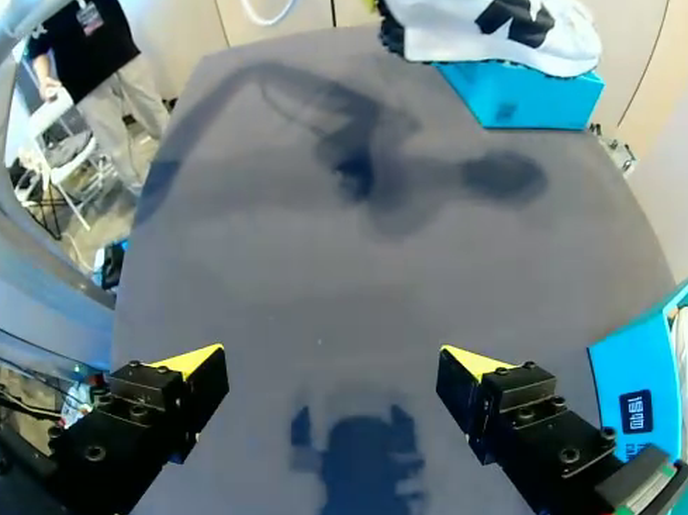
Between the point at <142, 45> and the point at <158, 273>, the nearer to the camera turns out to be the point at <158, 273>.
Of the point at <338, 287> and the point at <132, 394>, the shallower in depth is the point at <132, 394>.
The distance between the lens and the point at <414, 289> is 34.0 cm.
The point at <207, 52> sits 157.4 cm from the camera.
